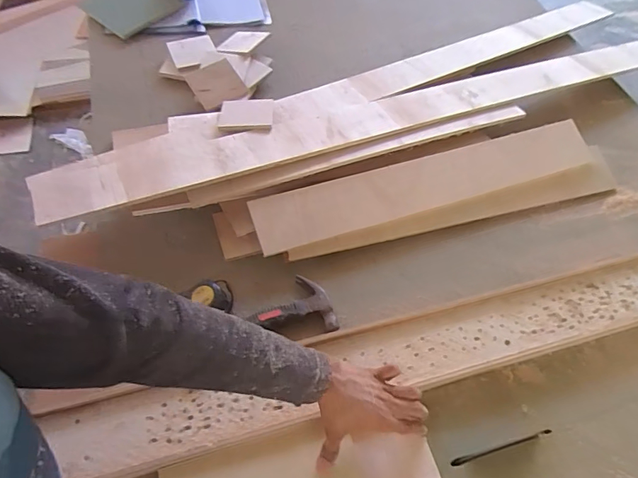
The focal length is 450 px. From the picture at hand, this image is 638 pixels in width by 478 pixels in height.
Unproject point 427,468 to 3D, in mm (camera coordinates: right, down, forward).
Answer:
(144, 305, 597)

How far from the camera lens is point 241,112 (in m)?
0.855

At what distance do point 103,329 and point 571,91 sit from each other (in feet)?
3.413

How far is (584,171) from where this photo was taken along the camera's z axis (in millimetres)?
885

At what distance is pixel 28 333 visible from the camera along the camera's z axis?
12.90 inches

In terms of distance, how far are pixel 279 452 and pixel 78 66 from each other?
1.864 m

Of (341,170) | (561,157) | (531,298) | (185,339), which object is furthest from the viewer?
(561,157)

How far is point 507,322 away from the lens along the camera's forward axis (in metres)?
0.708

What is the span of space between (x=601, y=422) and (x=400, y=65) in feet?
2.536

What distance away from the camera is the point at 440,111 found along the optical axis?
880 mm

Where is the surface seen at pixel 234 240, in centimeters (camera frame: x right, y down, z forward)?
(-14.4, 0.3, 76.1)

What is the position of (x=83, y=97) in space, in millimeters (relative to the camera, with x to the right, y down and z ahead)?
(-948, -572, 1813)

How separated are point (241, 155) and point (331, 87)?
0.953 ft

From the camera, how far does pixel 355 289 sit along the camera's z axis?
2.450ft

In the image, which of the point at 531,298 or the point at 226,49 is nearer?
the point at 531,298

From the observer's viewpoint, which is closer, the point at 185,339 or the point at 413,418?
the point at 185,339

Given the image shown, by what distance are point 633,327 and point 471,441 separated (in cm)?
33.7

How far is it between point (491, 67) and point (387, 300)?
0.612 m

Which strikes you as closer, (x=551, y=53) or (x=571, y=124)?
(x=571, y=124)

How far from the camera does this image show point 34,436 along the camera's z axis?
38.6 centimetres

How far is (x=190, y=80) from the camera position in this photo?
93.6 cm

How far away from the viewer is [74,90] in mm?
1825

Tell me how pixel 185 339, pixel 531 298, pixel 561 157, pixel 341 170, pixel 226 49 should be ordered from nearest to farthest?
pixel 185 339, pixel 531 298, pixel 341 170, pixel 561 157, pixel 226 49
